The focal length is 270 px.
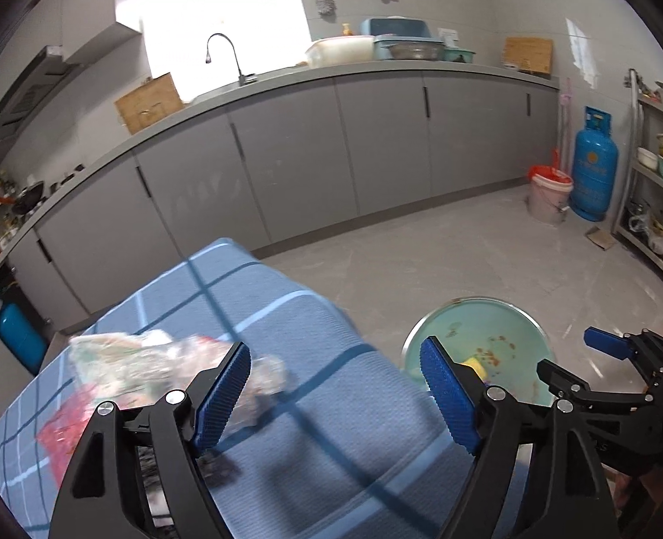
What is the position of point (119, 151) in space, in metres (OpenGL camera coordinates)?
(-0.843, 0.473, -0.732)

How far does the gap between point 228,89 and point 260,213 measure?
0.826 meters

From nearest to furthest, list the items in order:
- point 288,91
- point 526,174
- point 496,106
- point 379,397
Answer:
1. point 379,397
2. point 288,91
3. point 496,106
4. point 526,174

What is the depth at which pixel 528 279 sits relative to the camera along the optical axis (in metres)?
0.833

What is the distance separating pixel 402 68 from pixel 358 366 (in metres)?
1.143

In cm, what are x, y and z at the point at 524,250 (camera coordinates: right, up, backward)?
(84.6, 8.7, -95.2)

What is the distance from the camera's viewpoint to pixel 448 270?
38.07 inches

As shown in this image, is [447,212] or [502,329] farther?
[447,212]

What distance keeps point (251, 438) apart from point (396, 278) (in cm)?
88.5

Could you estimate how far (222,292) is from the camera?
31.6cm

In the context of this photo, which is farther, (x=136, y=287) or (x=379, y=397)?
(x=136, y=287)

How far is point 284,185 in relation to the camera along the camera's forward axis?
41.39 inches

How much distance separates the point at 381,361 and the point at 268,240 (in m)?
1.042

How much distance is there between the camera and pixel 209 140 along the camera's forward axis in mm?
856

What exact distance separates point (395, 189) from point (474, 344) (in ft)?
3.113

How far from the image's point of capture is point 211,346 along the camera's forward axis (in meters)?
0.181

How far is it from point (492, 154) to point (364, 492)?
5.207 feet

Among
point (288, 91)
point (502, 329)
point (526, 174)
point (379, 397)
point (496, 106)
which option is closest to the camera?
point (379, 397)

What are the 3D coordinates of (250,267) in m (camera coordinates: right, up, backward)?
(-0.110, 0.003, -0.351)

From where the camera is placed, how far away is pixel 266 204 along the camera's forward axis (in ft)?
3.547

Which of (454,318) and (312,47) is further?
(312,47)

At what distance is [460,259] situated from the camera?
3.272 feet

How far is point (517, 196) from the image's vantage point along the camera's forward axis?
4.285 ft
